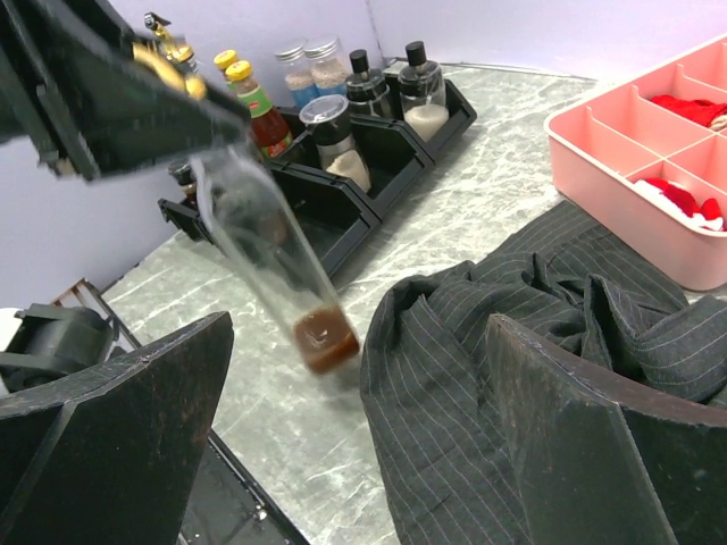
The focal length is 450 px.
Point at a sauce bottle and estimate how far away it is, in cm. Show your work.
Pixel: (270, 131)
Edge pixels: (236, 63), (281, 152)
Size in pixels = √((281 − 236)² + (152 − 63)²) = 100 px
Physical size ≈ 12.7 cm
Distance = focal length × physical size / size in pixels = 450 × 12.7 / 100 = 57.1 cm
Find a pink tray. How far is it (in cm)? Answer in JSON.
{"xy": [611, 141], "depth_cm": 48.3}
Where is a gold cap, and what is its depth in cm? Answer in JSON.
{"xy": [239, 70], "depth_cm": 57.1}
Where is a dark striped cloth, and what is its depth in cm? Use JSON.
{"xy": [561, 277], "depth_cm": 41.3}
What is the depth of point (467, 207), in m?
0.558
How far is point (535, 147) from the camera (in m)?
0.602
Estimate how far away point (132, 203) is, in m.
0.698
